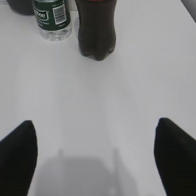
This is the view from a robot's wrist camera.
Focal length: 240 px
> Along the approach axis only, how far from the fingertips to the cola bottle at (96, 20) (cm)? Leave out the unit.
21.6
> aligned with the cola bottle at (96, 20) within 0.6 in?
Nope.
